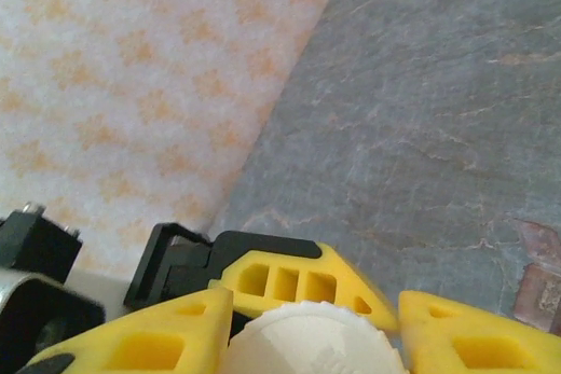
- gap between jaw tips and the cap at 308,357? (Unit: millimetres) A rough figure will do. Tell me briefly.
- The cap at 308,357 is 15 mm away.
